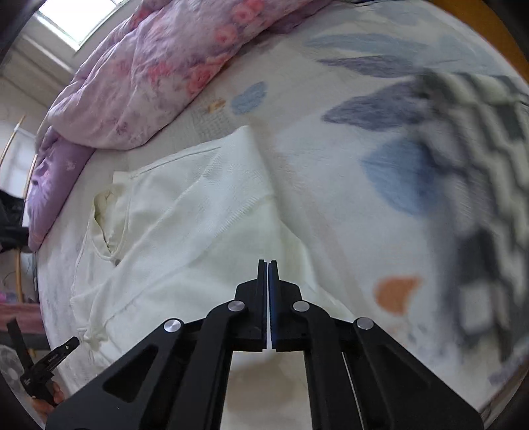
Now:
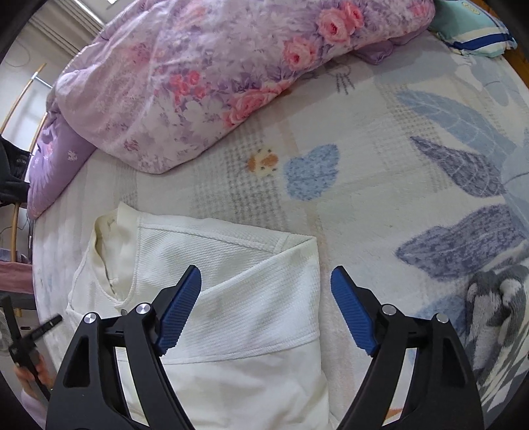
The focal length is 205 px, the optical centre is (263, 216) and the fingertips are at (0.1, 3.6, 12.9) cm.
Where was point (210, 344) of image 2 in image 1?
[191, 243]
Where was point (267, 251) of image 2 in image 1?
[224, 145]
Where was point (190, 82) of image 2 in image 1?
[161, 68]
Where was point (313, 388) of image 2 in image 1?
[286, 239]
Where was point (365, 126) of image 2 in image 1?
[283, 65]
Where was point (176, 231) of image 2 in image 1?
[158, 165]
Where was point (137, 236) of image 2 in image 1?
[129, 184]
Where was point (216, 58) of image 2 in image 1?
[175, 50]
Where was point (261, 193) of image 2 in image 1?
[216, 122]
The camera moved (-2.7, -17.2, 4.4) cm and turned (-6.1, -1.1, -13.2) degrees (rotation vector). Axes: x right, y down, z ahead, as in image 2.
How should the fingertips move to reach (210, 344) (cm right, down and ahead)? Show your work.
Same point in image 1: (191, 243)
Lens distortion: too large to triangulate
Estimated depth ~ 21.1 cm
Right of the camera ~ -6.7 cm
Down from the camera ~ 15.8 cm
Offset = (right, down, depth) - fingertips = (-6.7, 15.8, 21.1) - (0.1, 3.6, 12.9) = (-6.8, 12.2, 8.2) cm
Between the fingers? no
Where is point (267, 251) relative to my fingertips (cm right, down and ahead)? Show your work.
Same point in image 1: (224, 145)
Lens distortion: small
With the camera's turn undone = (224, 145) rotated by (6.1, 1.1, 13.2) degrees = (247, 113)
Shift in y = 113 - 251 = -138 px
Pixels from centre = 113 - 216 = -103 px
Depth = (focal length * move down - pixels from centre * move ahead) / shift = (205 * (-17.2) - (-103) * 4.4) / (-138) = (-3526 - (-453.2)) / (-138) = -3072.8 / (-138) = 22.3 cm
Right of the camera = (x - centre x) * depth / focal length = (267 - 263) * 22.3 / 205 = 0.4 cm
Down from the camera = (y - centre y) * depth / focal length = (251 - 216) * 22.3 / 205 = 3.8 cm
Offset = (right, down, depth) - fingertips = (0.4, 3.8, 22.3) - (0.1, 3.6, 12.9) = (0.3, 0.2, 9.4) cm
Between the fingers? no
